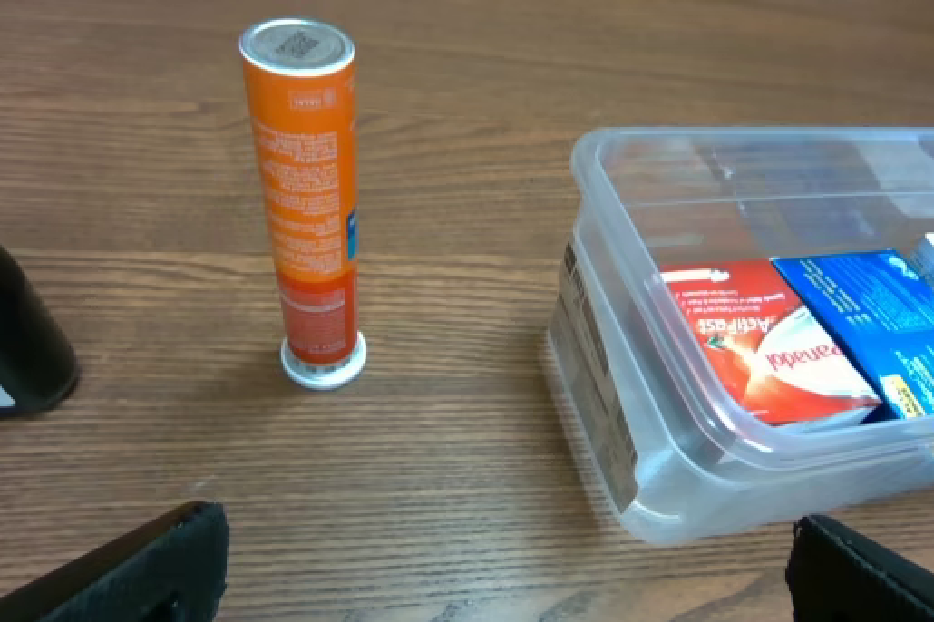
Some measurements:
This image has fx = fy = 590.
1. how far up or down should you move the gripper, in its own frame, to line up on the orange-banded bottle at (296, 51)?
up 7.0 centimetres
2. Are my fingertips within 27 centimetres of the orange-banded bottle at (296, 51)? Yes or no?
yes
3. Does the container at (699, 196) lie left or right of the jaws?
right
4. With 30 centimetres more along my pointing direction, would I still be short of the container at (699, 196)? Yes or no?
no
